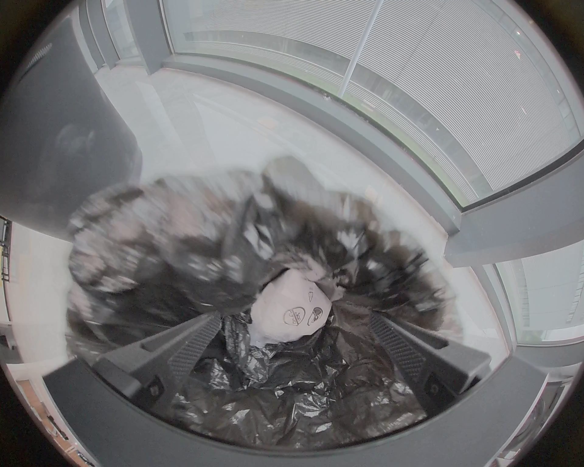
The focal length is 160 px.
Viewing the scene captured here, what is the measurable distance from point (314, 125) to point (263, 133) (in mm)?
140

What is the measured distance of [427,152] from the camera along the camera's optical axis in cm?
32.4

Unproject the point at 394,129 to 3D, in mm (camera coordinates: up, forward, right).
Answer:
(290, 336, 287)

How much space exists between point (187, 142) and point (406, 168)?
552mm

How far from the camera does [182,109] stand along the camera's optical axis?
0.335 m

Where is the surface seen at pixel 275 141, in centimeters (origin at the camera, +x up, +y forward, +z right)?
(22.1, 34.0, -3.8)

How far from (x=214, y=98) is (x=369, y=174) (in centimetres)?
50.5

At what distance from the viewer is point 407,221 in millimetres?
357

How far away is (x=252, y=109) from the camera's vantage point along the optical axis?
1.177 feet

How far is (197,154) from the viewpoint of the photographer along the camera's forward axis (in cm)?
30.7

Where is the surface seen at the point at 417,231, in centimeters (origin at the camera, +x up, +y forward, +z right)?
(0.8, 35.5, 33.9)

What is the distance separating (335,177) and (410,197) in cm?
22.4

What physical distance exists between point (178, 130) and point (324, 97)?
0.404m

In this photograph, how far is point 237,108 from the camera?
355mm

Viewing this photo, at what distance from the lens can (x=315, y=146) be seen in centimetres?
35.2

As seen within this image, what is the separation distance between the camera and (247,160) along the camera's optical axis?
0.321 metres

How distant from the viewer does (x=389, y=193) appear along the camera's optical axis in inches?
13.93

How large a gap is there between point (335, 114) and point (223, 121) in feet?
0.947
